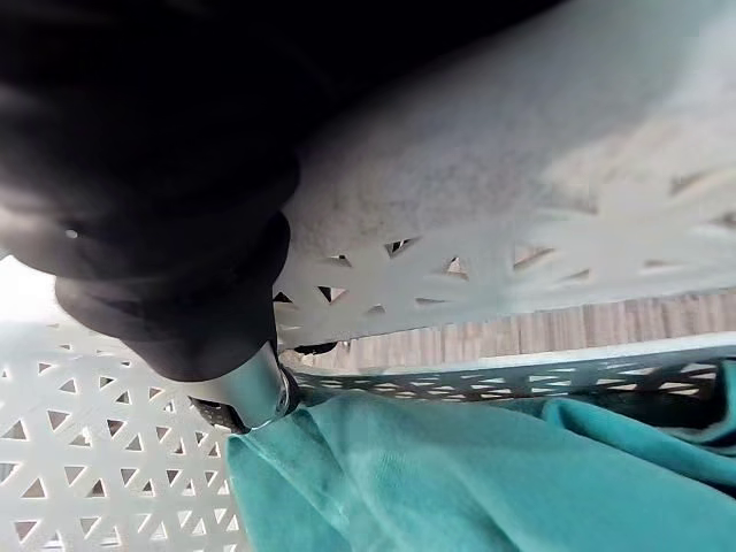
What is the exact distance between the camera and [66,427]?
0.383ft

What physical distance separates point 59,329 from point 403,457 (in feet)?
0.39

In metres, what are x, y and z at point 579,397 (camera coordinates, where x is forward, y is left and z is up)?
(0.127, -0.080, -0.039)

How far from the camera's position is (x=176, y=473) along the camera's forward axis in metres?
0.14

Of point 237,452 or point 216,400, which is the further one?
point 237,452

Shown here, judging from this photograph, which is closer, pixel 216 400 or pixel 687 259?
pixel 687 259

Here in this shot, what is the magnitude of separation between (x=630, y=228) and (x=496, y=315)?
3.1cm

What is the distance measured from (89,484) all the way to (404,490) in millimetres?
106

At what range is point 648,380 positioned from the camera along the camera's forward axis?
0.12 meters

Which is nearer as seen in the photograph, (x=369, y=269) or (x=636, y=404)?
(x=369, y=269)

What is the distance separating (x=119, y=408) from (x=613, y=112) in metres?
0.17

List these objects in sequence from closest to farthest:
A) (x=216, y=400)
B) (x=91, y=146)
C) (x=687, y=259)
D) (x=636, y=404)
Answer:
(x=91, y=146)
(x=687, y=259)
(x=216, y=400)
(x=636, y=404)

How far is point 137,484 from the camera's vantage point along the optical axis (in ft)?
0.42

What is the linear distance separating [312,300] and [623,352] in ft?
0.30

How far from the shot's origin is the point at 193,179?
0.143 feet

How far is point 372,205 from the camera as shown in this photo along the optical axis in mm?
61

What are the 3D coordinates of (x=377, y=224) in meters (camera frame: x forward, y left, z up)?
(0.064, -0.004, 0.012)

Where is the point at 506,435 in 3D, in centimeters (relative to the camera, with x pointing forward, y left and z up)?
(9.9, -4.2, -4.1)

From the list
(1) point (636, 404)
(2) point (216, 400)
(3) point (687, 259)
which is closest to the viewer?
(3) point (687, 259)

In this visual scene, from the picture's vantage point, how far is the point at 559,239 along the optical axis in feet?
0.20

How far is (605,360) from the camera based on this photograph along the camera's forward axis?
103mm

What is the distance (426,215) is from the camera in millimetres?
62
